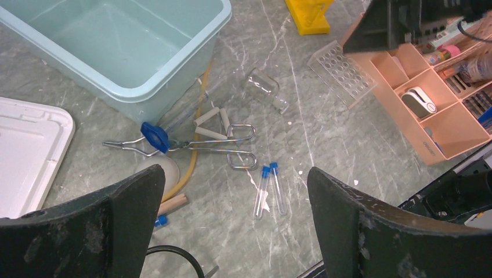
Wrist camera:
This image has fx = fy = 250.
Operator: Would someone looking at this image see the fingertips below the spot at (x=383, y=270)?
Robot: no
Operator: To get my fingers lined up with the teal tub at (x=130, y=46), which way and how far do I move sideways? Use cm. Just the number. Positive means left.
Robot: 20.7
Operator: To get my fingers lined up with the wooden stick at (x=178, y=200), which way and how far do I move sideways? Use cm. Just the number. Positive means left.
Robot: 9.2
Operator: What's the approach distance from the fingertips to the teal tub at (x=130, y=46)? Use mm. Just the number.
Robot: 338
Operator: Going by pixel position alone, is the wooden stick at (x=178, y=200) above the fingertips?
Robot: no
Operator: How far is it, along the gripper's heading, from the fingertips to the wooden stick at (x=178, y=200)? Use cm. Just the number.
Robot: 8.1
